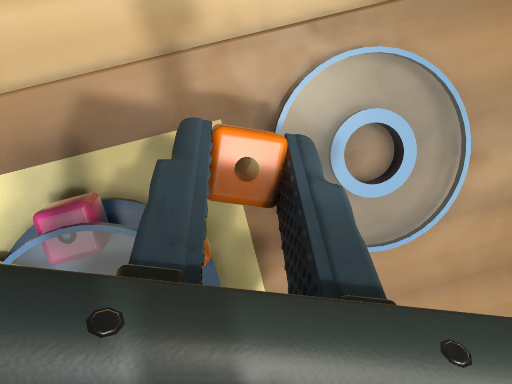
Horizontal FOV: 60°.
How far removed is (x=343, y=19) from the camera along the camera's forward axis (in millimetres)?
209

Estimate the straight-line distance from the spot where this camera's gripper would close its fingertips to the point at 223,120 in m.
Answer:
0.063

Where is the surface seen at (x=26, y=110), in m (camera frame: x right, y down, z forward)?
(-0.104, -0.037, 0.200)

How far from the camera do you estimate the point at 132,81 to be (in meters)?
0.203

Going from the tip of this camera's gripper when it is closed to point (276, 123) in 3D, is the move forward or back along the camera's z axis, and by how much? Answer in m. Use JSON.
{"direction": "forward", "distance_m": 0.054}

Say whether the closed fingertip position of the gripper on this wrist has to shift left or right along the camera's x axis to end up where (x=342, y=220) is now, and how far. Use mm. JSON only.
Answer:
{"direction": "right", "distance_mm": 26}

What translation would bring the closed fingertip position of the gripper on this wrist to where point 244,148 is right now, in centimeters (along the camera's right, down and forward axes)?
(0.1, 0.1, -1.7)

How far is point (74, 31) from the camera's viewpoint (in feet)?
0.667

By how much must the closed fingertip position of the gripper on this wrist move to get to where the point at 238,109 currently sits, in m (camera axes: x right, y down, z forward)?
(-0.004, -0.026, 0.059)

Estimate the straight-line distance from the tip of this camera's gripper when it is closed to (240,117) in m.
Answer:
0.064

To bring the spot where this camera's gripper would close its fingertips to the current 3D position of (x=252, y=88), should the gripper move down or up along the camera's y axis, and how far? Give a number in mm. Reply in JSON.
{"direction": "up", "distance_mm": 35}

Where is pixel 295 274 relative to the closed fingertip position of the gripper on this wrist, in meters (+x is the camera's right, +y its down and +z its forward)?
(0.014, 0.034, -0.043)

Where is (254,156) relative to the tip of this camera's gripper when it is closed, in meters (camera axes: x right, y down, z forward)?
(0.004, 0.003, -0.016)

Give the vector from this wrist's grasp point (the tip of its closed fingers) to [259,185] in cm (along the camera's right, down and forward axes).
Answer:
(0.5, 1.2, -1.4)

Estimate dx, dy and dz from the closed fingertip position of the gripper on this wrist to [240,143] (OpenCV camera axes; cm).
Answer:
(-0.1, -0.1, -1.7)

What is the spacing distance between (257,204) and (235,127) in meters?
0.025

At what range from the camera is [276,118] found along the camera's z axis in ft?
0.701

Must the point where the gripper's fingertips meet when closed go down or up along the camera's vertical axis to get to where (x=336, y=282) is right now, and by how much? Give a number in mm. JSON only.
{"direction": "down", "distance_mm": 33}

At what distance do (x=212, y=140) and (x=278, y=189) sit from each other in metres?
0.026

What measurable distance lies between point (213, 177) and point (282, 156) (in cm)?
2.2
